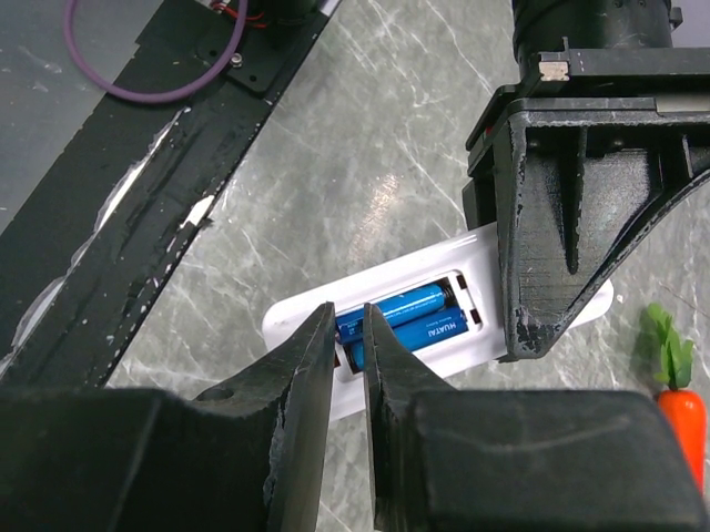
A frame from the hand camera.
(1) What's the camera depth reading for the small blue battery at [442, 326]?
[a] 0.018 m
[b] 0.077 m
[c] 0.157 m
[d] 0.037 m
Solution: [c]
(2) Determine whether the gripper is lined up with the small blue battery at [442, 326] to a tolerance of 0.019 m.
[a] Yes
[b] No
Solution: [b]
